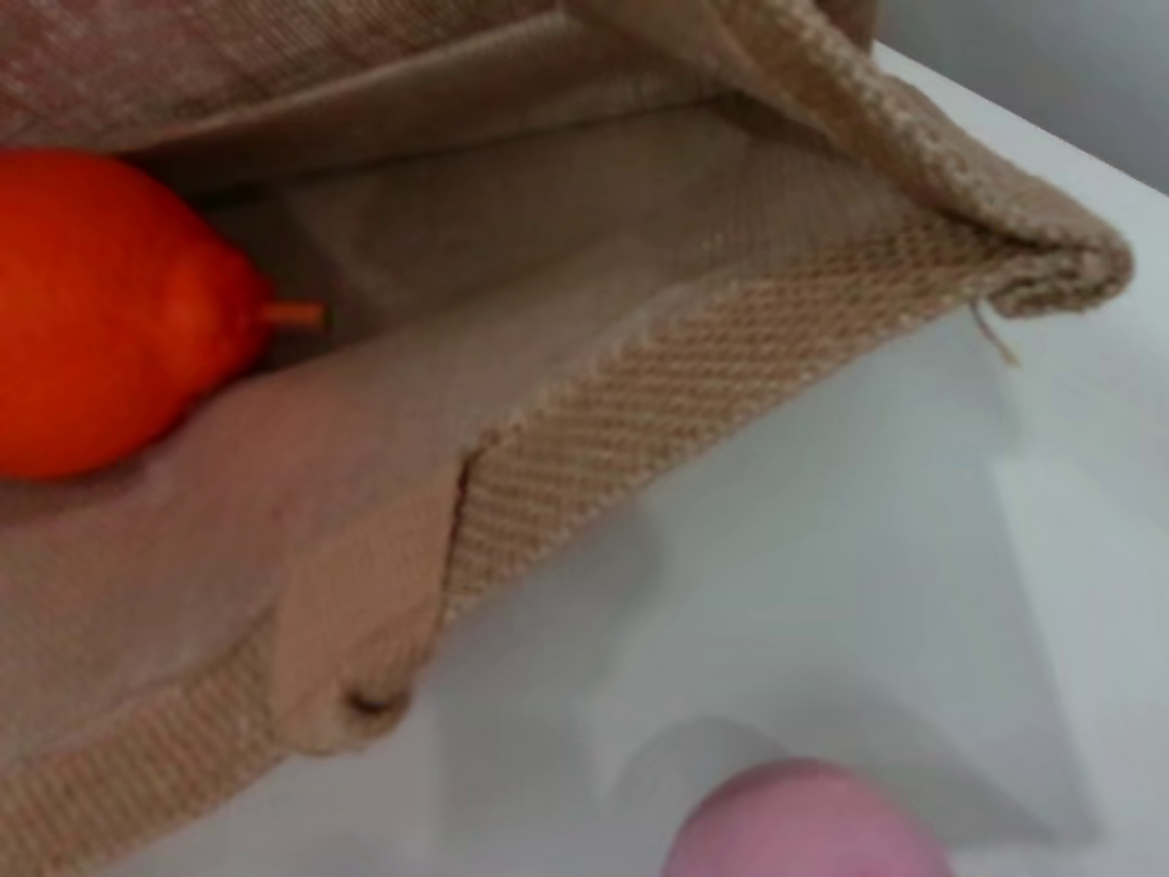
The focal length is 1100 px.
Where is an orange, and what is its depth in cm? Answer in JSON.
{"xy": [132, 309], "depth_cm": 24.7}
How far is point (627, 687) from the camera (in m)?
0.248
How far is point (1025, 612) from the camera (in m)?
0.247
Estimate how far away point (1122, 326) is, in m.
0.287
